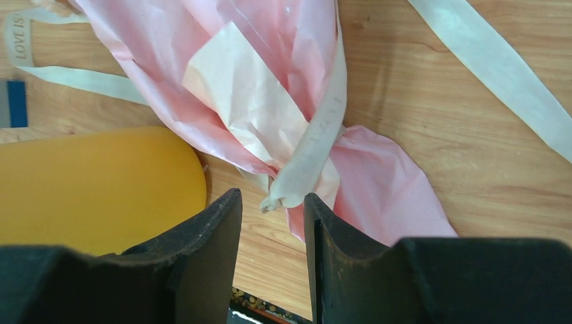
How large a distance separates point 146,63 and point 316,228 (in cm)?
18.2

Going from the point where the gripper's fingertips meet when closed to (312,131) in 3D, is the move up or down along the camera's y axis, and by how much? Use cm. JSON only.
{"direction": "up", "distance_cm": 3.4}

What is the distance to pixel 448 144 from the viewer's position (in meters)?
0.20

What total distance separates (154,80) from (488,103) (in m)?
0.23

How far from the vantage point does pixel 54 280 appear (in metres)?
0.03

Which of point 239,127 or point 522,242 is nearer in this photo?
point 522,242

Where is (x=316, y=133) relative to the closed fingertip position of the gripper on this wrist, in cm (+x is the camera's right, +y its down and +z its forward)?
(2.5, -3.4, 1.9)

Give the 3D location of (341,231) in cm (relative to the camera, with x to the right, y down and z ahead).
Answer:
(1.8, 2.2, 8.9)

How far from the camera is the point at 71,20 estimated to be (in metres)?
0.34

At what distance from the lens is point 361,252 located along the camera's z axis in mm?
72

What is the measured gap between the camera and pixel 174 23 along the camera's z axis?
0.680 feet

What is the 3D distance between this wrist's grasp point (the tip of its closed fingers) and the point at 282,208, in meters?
0.12

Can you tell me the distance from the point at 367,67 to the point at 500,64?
83 millimetres

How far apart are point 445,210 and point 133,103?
0.32 metres

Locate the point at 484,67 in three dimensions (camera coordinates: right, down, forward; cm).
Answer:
(13.0, -6.0, 18.5)

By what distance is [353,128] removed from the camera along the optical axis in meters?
0.21

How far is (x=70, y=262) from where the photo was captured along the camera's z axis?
0.04m

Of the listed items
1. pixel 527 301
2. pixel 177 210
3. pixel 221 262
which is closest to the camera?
pixel 527 301

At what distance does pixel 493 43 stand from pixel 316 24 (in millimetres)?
118

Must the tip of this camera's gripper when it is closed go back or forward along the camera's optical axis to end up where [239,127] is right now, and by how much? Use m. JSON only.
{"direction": "forward", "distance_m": 0.034}

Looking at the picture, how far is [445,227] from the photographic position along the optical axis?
19.9cm

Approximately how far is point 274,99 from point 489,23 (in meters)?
0.14

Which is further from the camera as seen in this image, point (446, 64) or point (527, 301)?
point (446, 64)

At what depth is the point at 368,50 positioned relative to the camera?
21.3 centimetres

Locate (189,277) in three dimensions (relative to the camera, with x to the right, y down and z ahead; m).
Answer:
(-0.023, 0.029, 0.070)

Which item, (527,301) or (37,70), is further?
(37,70)

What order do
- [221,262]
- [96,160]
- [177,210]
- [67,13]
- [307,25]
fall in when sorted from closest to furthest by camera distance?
[221,262]
[307,25]
[96,160]
[177,210]
[67,13]
